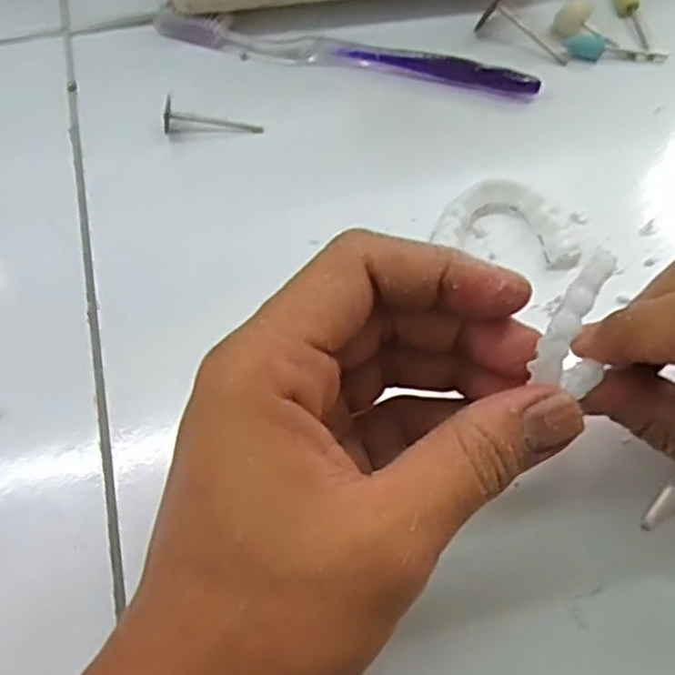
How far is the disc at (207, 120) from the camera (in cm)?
31.8
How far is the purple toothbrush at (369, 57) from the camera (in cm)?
33.7
